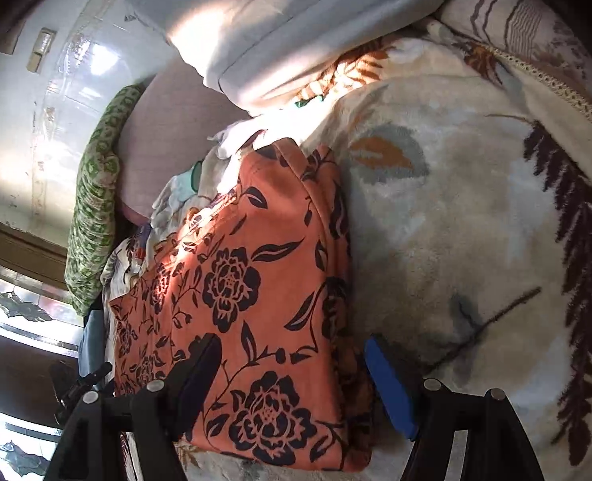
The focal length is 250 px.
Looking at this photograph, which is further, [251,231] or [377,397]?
[251,231]

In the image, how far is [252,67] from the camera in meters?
0.201

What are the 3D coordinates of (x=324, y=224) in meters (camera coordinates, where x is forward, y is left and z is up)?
(0.167, -0.020, 0.011)

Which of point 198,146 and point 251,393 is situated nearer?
point 251,393

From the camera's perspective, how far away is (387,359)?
85 mm

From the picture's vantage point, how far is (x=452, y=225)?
12.8cm

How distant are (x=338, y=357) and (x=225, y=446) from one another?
117 mm

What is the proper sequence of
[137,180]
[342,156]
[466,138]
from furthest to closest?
[137,180] > [342,156] > [466,138]

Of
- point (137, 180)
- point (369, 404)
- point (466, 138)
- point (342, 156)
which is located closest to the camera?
point (369, 404)

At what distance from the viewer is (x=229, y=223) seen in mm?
246

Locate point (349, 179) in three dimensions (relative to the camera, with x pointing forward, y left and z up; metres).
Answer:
(0.189, -0.043, 0.049)

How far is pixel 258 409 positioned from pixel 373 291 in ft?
0.363

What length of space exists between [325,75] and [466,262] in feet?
0.796

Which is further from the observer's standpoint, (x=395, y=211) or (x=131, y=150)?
(x=131, y=150)

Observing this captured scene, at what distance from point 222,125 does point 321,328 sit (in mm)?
356

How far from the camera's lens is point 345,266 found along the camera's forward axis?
16.0cm

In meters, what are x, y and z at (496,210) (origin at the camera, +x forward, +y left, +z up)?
(0.110, -0.119, 0.022)

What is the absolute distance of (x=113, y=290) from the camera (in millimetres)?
592

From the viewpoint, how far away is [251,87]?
215 mm

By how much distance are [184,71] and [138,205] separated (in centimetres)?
34.9

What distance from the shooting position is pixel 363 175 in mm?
182

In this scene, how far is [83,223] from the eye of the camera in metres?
0.461

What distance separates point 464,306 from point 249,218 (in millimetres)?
188
